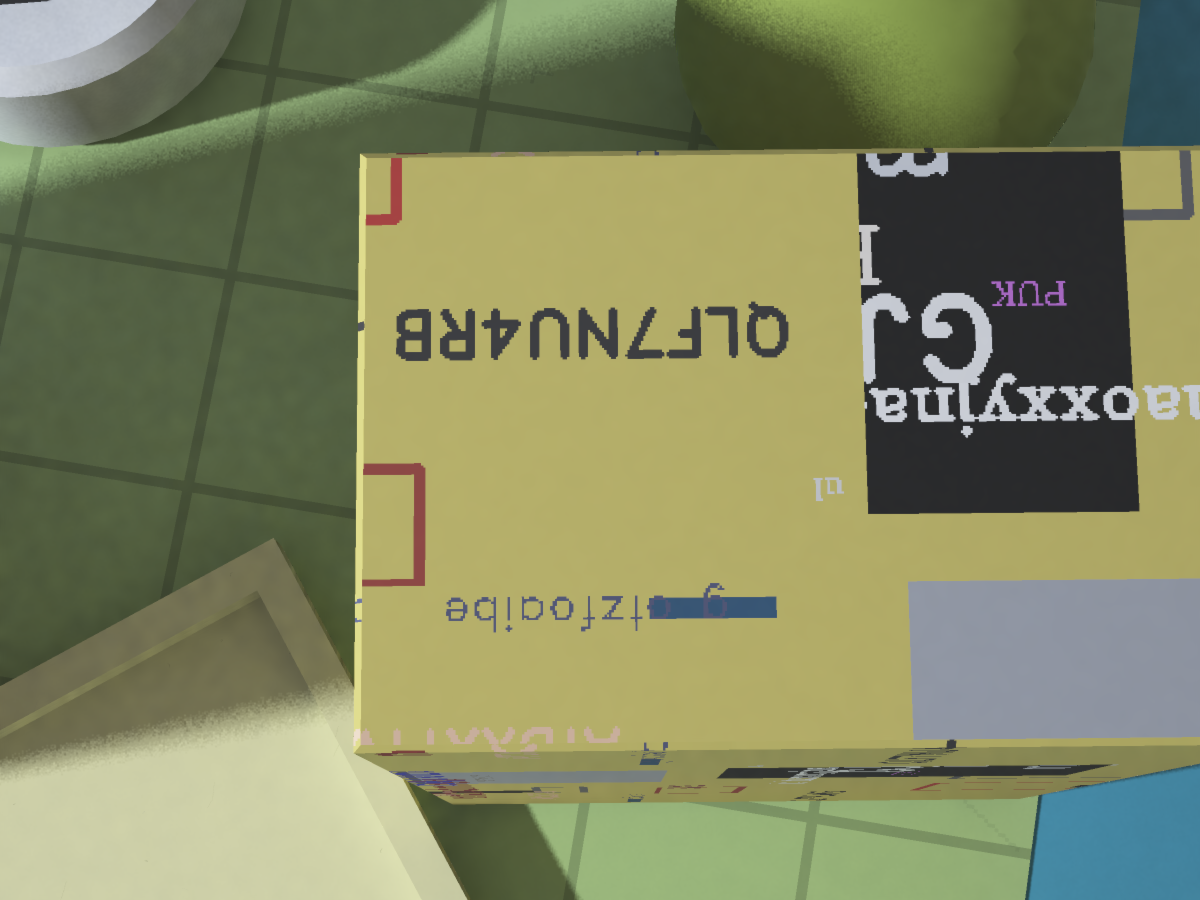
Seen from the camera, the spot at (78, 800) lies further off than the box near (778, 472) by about 15.2 cm.
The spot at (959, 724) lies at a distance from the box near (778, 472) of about 3.3 cm.
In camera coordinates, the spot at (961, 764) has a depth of 27.4 cm.
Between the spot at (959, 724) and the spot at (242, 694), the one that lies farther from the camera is the spot at (242, 694).
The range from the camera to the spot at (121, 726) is 39.7 cm.
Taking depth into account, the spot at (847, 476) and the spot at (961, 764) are 5.0 cm apart.
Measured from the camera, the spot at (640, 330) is 24.6 cm away.
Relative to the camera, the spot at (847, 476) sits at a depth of 24.3 cm.
